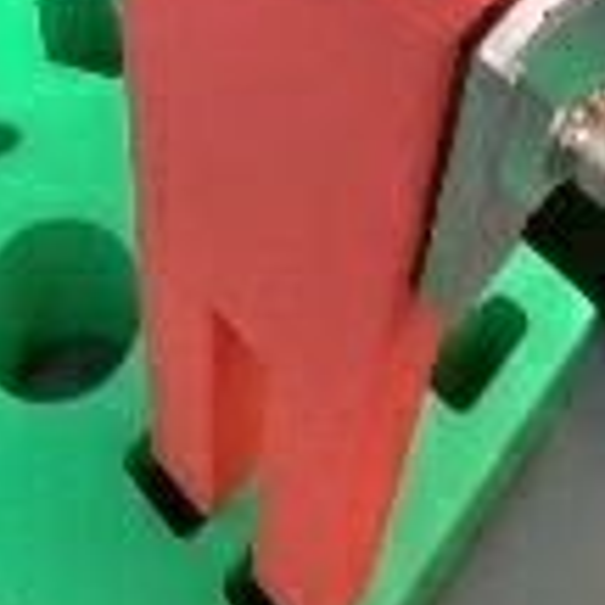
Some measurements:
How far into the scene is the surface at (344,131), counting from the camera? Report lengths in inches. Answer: About 4.8 inches
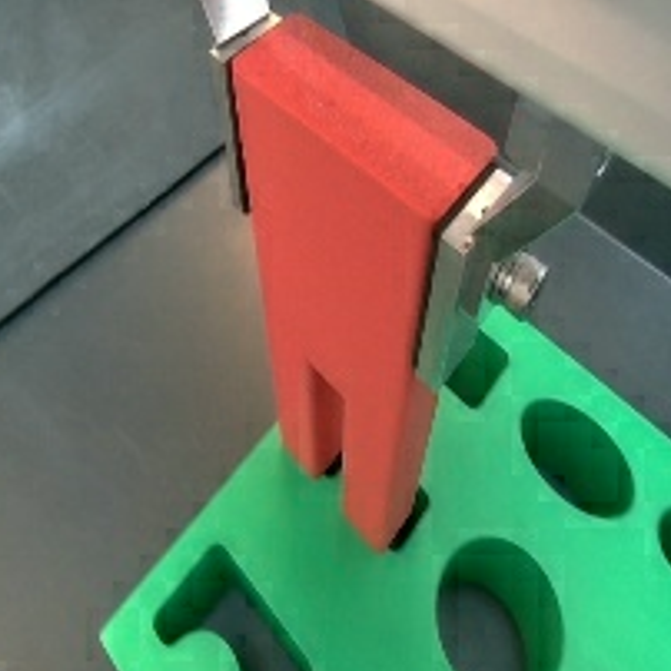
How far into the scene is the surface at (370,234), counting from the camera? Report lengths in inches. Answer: About 4.5 inches
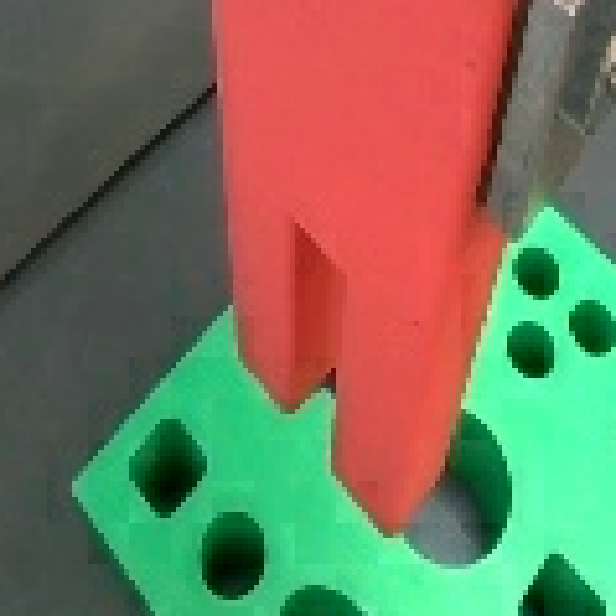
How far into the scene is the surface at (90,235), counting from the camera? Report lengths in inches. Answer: About 17.2 inches
